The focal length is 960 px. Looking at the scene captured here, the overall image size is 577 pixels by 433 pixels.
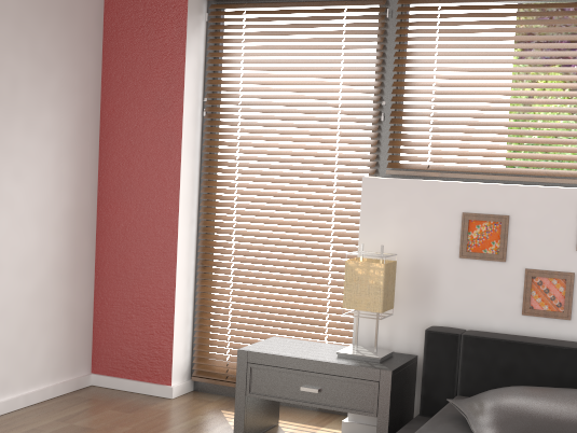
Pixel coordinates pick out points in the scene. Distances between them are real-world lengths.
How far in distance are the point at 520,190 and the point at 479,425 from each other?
118cm

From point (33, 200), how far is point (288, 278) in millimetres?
1315

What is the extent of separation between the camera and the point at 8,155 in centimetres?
437

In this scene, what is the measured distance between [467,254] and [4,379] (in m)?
2.22

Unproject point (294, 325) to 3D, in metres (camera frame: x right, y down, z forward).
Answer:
(0.03, 0.56, 4.84)

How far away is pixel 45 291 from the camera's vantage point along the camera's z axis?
4.70 meters

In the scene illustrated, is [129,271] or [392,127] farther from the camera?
[129,271]

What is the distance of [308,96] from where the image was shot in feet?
15.7

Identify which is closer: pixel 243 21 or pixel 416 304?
pixel 416 304

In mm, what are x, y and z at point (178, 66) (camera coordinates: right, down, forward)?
(-557, -759, 4847)

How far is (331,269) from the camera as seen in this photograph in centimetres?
475

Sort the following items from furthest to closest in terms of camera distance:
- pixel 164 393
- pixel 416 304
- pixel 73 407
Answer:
pixel 164 393, pixel 73 407, pixel 416 304

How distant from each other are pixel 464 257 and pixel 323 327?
3.01ft

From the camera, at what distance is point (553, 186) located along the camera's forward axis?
423cm

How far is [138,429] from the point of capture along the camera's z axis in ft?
14.2

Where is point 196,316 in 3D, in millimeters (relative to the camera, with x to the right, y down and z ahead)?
(-487, 530, 5047)

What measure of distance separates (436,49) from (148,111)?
1.49 meters

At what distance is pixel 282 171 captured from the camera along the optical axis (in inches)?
191

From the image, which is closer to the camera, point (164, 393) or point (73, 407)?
point (73, 407)

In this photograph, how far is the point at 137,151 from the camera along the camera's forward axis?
16.3 ft

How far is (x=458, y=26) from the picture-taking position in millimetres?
4538

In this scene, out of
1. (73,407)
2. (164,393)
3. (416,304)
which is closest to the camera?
(416,304)

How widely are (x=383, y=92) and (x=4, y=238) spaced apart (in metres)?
1.92
